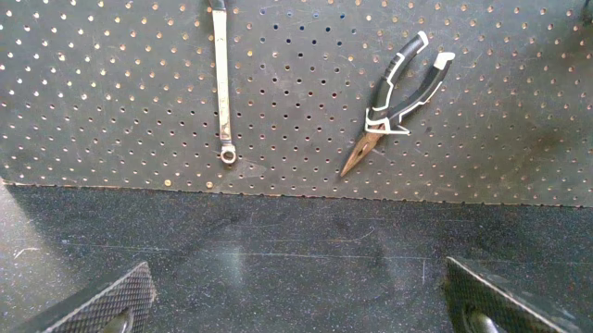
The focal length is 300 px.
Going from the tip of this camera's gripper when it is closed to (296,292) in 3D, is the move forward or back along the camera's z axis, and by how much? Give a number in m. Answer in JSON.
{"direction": "forward", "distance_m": 0.167}

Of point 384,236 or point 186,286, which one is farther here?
point 384,236

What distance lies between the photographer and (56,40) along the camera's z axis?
30.4 centimetres

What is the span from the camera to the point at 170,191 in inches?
15.07

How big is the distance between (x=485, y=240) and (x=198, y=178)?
0.339 meters

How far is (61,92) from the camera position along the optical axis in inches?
12.91

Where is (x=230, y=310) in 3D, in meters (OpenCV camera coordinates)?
(-0.049, 0.118, 0.246)

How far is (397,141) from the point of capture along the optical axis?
0.351 meters

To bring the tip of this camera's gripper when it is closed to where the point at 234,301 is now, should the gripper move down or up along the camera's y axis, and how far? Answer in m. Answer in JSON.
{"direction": "down", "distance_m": 0.078}

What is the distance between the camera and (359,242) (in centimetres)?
31.8

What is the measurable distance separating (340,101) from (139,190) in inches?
10.74

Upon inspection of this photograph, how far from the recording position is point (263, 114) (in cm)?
33.7

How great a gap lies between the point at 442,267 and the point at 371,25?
0.817 feet

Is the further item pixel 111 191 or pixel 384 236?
pixel 111 191

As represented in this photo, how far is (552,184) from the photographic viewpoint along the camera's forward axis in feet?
1.226

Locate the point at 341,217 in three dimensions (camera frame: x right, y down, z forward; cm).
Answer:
(6.0, 5.9, 35.2)

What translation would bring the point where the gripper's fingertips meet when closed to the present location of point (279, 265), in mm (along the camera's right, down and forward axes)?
(-11, 59, 192)

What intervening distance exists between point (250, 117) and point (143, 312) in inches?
10.41

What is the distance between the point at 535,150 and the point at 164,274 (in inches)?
16.97

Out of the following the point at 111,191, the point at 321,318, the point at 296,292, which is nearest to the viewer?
the point at 321,318

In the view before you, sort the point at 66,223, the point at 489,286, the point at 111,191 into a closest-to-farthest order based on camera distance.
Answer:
the point at 489,286 → the point at 66,223 → the point at 111,191

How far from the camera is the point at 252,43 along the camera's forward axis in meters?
0.303

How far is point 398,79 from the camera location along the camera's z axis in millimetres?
322

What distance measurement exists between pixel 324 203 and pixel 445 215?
0.146 m

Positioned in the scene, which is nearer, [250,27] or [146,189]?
[250,27]

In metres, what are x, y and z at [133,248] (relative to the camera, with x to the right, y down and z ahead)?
(-0.156, 0.081, 0.298)

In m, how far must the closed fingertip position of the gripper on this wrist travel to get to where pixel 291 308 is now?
0.174
